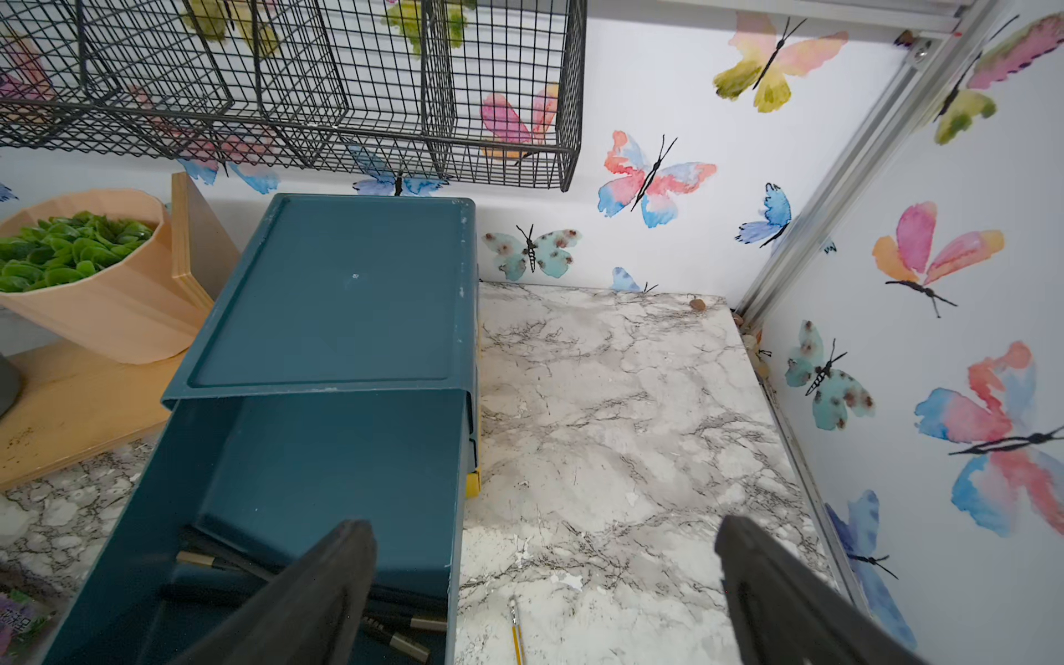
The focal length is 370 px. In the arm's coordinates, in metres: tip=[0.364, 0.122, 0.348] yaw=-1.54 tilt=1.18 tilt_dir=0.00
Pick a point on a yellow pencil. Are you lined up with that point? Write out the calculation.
Yellow pencil: pixel (518, 643)
Where the gripper would land if lowered vertically: (507, 642)
Error right in the image: about 0.011 m
Error up in the image: about 0.000 m
Image right, in the arm's axes = (cos(yaw), sin(yaw)) = (cos(-1.54), sin(-1.54)) = (0.031, -1.000)
Image up, in the arm's axes = (-sin(yaw), cos(yaw)) = (1.000, 0.031)
Move = error right * image right + error up * image up = 0.011 * (0.031, -1.000) + 0.000 * (1.000, 0.031) = (0.000, -0.011) m
New position = tip + move = (0.364, 0.122) + (0.000, -0.011) = (0.364, 0.111) m
Length of the move = sqrt(0.000^2 + (-0.011)^2) = 0.011 m
Lined up (within 0.02 m)? 0.011 < 0.02, so yes
